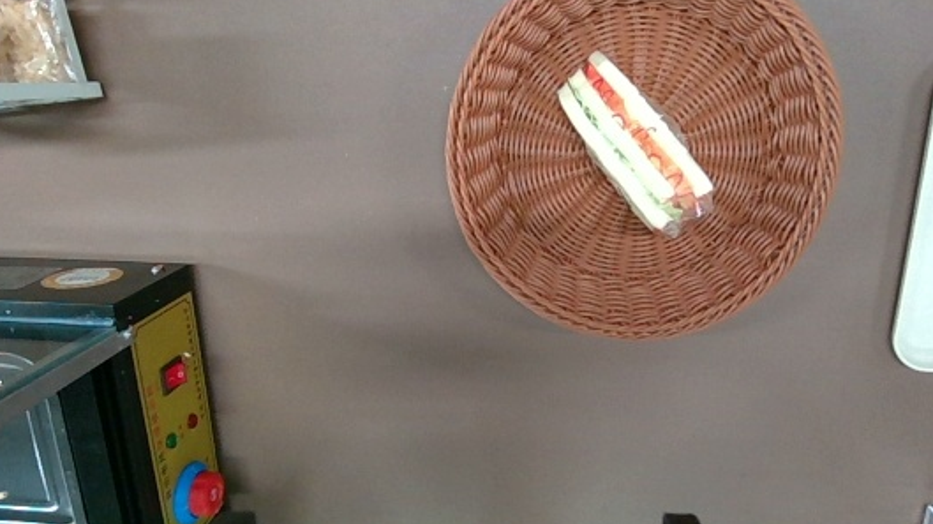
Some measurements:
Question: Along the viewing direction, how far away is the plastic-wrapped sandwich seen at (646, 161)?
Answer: 461 millimeters.

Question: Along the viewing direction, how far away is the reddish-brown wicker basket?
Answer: 518 millimeters.

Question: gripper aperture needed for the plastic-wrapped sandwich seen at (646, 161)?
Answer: 53 millimeters.

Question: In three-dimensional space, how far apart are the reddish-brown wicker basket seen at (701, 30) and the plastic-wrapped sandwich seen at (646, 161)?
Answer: 136 millimeters.

